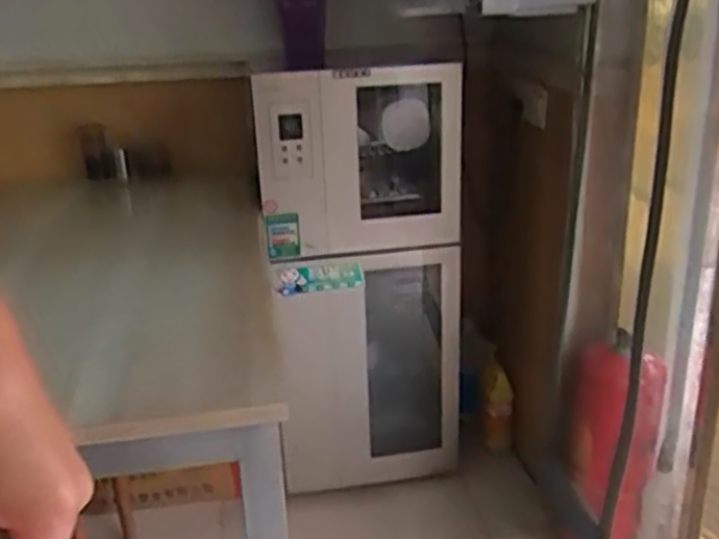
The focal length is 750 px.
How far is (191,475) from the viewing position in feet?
5.682

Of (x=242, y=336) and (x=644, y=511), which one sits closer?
(x=242, y=336)

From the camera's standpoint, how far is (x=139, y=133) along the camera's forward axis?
1.728 meters

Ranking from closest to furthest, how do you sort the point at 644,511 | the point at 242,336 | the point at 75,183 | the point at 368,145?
the point at 242,336 < the point at 644,511 < the point at 368,145 < the point at 75,183

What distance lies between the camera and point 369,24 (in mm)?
1587

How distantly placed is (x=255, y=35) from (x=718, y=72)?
3.046 feet

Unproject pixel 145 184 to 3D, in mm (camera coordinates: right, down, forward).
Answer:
(-490, -194, 1726)

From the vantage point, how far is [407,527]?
1.638 metres

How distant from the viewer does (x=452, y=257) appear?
61.91 inches

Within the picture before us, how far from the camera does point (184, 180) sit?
1721 millimetres

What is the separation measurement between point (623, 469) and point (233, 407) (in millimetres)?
801

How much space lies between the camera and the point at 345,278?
156.1cm

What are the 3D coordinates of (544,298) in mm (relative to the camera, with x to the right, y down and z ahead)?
(378, 59, 1539)

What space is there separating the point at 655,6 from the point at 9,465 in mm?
1152

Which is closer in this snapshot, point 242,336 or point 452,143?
point 242,336

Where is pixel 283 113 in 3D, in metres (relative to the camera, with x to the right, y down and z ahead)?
(-0.147, -0.302, 1.462)

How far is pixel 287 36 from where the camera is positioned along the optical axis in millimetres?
1635

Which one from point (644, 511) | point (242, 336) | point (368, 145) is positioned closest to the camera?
point (242, 336)

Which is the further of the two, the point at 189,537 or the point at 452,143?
the point at 189,537

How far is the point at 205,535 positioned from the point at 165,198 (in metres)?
0.773

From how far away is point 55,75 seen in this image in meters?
1.764

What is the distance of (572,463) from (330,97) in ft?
2.746

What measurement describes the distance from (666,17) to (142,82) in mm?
1139
